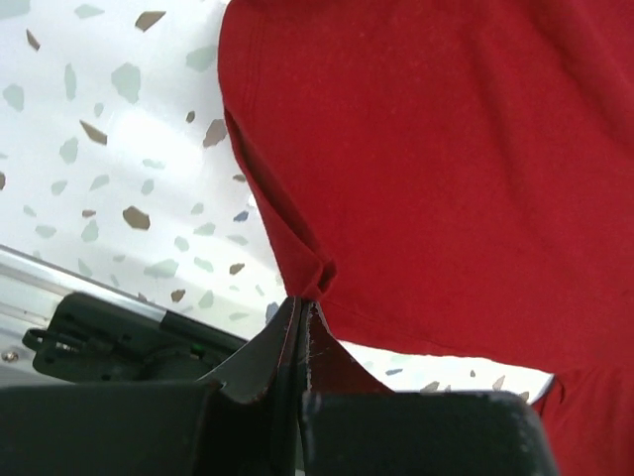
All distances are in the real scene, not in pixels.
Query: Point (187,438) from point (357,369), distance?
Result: distance from point (187,438) to point (357,369) is roughly 0.054 metres
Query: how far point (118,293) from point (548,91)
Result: The straight-line distance between point (118,293) and point (548,91) is 0.343 metres.
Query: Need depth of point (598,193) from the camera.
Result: In this image, the depth of point (598,193) is roughly 0.311 metres.
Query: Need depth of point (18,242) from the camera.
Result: Point (18,242) sits 0.256 metres from the camera.
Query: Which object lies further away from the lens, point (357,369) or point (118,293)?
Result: From the camera's viewpoint, the farther of point (357,369) and point (118,293) is point (118,293).
